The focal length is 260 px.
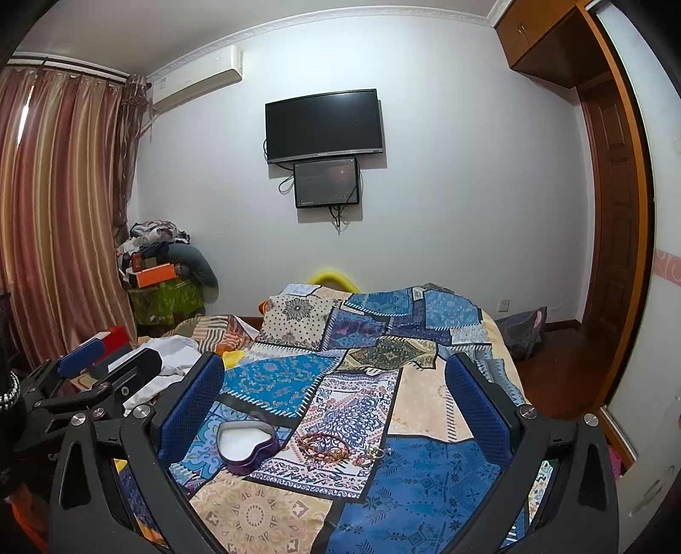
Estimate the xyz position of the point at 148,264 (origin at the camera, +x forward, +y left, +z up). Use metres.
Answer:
(1.419, 1.202, 0.116)

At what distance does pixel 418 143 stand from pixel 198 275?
1716 millimetres

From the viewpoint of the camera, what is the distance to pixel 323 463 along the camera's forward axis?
28.4 centimetres

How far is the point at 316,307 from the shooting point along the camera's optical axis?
886mm

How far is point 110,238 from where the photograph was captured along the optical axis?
1.422 metres

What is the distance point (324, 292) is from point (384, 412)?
26.67 inches

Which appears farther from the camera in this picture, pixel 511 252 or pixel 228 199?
pixel 228 199

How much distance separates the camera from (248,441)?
34.1cm

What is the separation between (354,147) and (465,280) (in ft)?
3.614

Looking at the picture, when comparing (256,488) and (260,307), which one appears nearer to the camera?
(256,488)

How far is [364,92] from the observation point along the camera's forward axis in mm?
1302

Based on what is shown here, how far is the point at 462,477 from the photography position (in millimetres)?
221

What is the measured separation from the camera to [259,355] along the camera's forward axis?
30.49 inches

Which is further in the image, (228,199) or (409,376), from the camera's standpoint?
(228,199)

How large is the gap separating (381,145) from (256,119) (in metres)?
0.878

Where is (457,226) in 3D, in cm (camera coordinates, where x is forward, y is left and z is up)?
(150.5, -79.3, 35.1)

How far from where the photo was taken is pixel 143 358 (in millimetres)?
123
